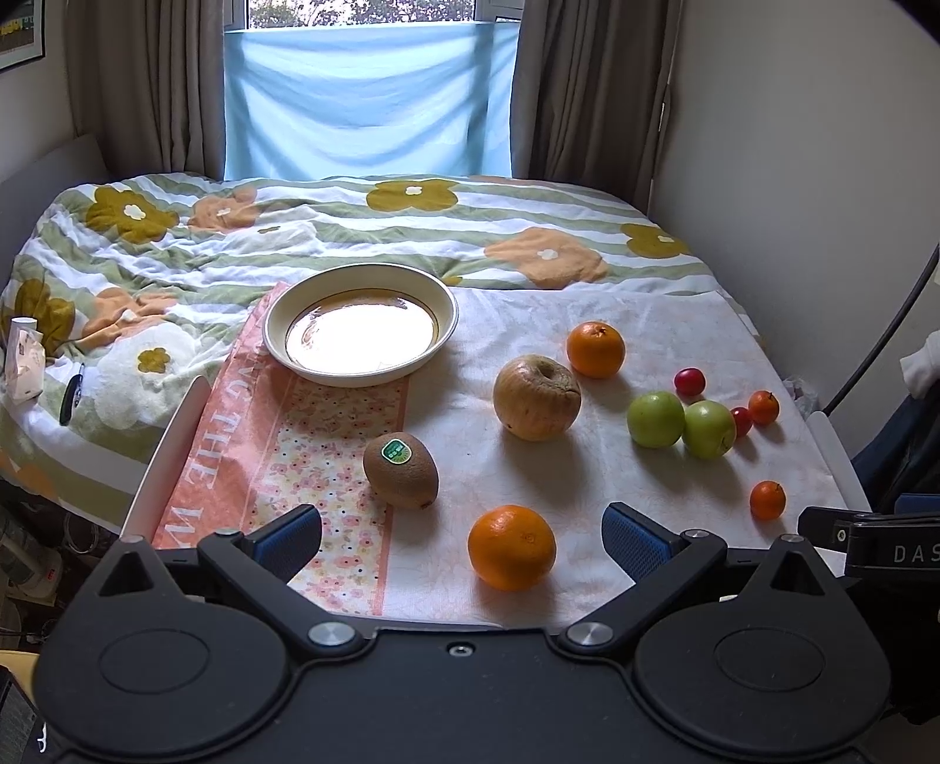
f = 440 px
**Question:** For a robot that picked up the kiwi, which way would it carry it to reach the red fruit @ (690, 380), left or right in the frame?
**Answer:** right

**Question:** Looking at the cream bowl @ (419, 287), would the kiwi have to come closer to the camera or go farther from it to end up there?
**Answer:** farther

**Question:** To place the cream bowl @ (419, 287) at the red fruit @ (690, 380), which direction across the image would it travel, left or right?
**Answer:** right

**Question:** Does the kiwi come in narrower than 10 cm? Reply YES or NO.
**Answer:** YES

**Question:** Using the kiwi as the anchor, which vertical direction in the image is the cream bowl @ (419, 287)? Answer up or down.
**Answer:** up

